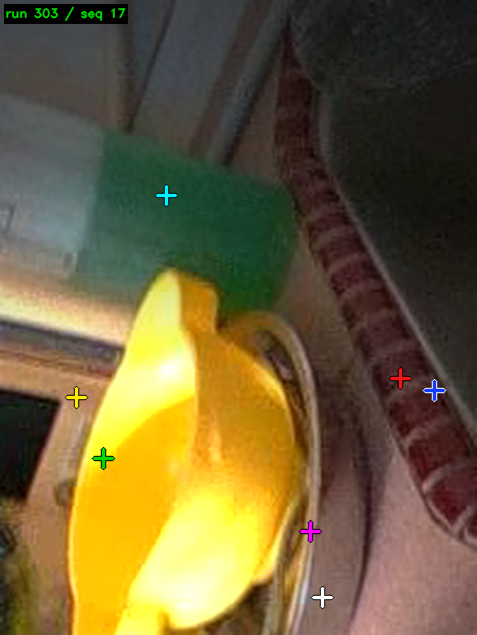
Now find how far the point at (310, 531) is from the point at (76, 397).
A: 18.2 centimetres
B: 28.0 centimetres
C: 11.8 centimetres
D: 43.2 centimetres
A
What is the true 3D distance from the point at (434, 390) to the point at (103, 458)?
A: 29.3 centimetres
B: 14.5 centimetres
B
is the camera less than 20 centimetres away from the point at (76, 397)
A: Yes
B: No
B
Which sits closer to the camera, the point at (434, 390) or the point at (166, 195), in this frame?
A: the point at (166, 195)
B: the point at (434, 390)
B
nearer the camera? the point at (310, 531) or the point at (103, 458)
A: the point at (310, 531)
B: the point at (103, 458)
A
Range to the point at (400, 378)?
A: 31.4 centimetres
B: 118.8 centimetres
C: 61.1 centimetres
A
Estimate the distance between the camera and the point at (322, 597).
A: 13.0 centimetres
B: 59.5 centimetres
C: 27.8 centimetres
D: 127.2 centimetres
C
